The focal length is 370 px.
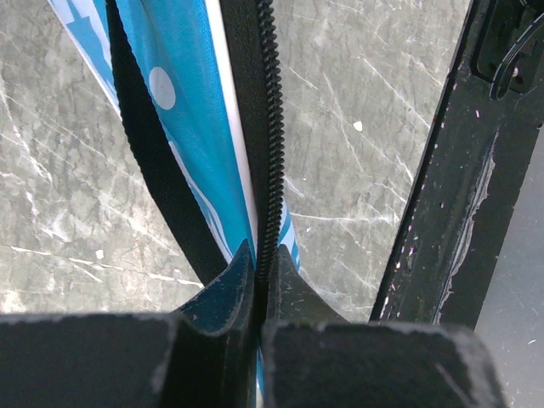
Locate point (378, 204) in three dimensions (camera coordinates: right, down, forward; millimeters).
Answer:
(102, 0, 346)

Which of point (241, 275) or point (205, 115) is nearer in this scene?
point (241, 275)

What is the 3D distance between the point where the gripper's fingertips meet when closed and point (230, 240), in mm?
20

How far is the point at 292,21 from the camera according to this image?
304mm

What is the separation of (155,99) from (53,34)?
0.168 meters

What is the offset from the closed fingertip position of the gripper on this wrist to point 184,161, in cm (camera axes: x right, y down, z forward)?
(-3.8, -3.7, 1.7)

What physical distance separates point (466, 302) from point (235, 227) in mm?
333

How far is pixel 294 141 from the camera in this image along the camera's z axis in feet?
1.048

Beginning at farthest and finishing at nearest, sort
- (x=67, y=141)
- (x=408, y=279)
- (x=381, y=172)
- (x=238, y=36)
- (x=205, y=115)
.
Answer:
(x=408, y=279)
(x=381, y=172)
(x=67, y=141)
(x=205, y=115)
(x=238, y=36)

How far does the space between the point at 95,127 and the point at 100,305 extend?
0.143 meters

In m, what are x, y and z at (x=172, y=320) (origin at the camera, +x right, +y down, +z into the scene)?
(-0.009, 0.011, 0.035)

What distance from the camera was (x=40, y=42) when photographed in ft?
0.878

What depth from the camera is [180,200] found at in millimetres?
178

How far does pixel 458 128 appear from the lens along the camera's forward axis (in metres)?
0.352

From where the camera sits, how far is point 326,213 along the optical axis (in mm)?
336

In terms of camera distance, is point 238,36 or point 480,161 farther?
point 480,161

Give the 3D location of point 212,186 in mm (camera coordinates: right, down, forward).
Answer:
(-25, -7, 156)

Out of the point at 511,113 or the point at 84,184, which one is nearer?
the point at 84,184

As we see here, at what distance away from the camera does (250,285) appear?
0.322 ft

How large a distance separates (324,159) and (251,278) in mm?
239

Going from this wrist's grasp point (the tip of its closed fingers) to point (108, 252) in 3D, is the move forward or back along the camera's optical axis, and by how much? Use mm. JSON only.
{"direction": "forward", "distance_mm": 150}

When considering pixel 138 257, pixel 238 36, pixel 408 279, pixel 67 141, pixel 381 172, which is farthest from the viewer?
pixel 408 279

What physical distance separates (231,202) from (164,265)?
0.188 m

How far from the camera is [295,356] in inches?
1.25

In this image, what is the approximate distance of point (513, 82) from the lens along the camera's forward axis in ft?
1.143

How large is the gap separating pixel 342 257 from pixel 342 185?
0.069 meters

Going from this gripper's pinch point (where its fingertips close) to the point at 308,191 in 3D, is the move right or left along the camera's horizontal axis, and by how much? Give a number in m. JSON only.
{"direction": "right", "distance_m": 0.034}
